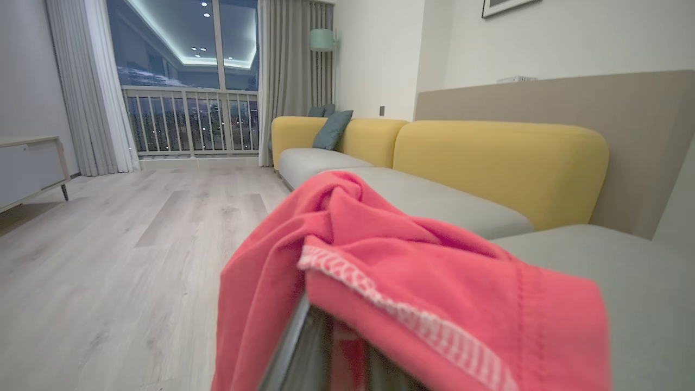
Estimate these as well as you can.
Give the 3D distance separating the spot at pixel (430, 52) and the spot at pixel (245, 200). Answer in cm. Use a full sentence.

In the real scene, the spot at pixel (430, 52) and the spot at pixel (245, 200) are separated by 203.0 centimetres, point to point.

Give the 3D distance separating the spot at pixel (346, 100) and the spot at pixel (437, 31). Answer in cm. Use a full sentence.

In the real scene, the spot at pixel (346, 100) and the spot at pixel (437, 31) are separated by 159.7 centimetres, point to point.

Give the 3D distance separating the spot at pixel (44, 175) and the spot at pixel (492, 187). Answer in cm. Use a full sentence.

In the real scene, the spot at pixel (44, 175) and the spot at pixel (492, 187) are separated by 290.6 centimetres, point to point.

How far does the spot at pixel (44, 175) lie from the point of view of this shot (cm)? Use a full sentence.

In this image, the depth of the spot at pixel (44, 175) is roughly 185.2 centimetres.

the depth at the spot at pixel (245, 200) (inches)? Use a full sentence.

Relative to the camera, the spot at pixel (245, 200) sits at a depth of 90.5 inches.

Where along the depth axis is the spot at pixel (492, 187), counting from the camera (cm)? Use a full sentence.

From the lens, the spot at pixel (492, 187) is about 124.1 centimetres away.

